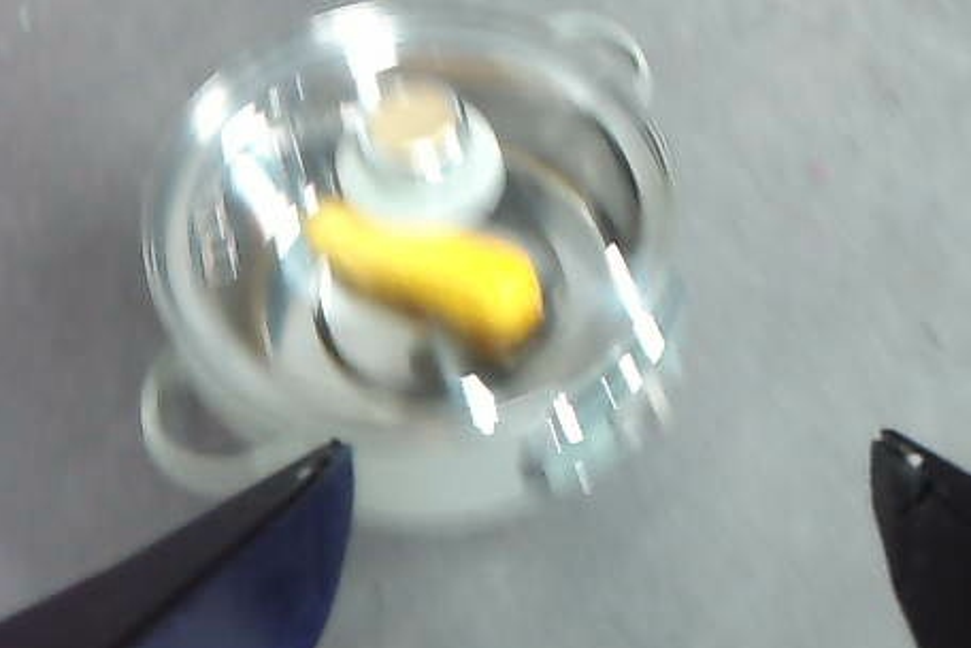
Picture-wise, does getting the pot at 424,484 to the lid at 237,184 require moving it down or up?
Up.
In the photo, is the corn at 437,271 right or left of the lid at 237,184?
Right.
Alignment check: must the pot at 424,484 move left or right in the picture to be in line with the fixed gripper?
Right.
